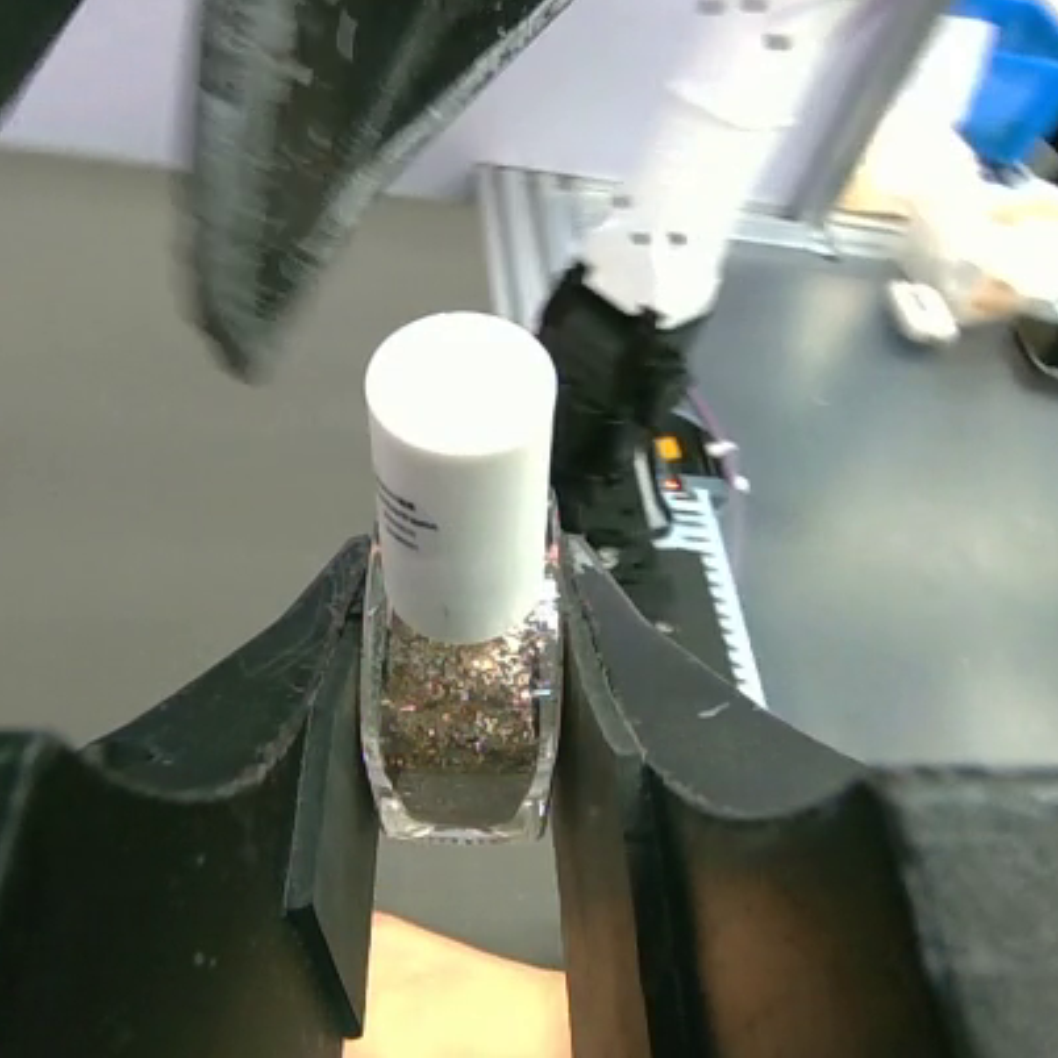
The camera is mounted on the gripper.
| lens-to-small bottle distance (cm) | 8.6 |
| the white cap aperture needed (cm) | 1.4 |
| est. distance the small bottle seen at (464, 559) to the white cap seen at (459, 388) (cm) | 1.5 |
